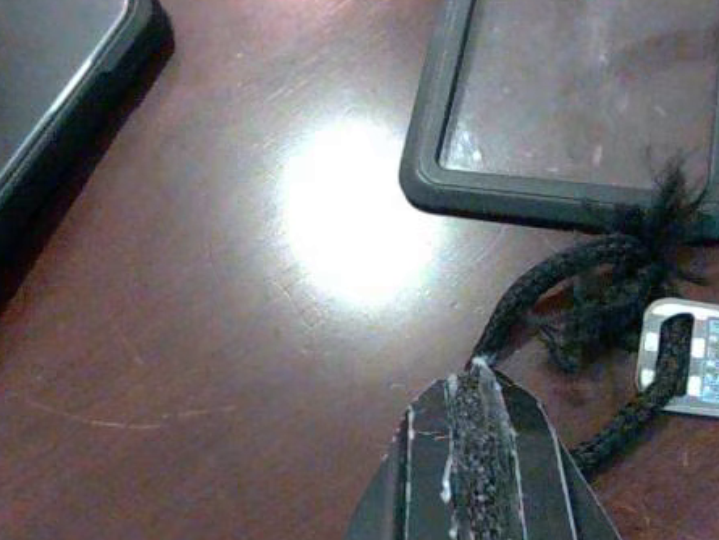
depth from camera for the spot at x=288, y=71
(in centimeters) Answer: 15.9 centimeters
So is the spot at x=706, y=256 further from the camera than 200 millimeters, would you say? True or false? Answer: False
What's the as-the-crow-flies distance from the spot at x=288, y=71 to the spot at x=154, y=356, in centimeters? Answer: 7.4 centimeters
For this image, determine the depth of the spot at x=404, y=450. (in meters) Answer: 0.082 meters
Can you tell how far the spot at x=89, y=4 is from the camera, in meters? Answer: 0.164 meters
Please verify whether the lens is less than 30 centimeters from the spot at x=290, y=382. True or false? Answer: True
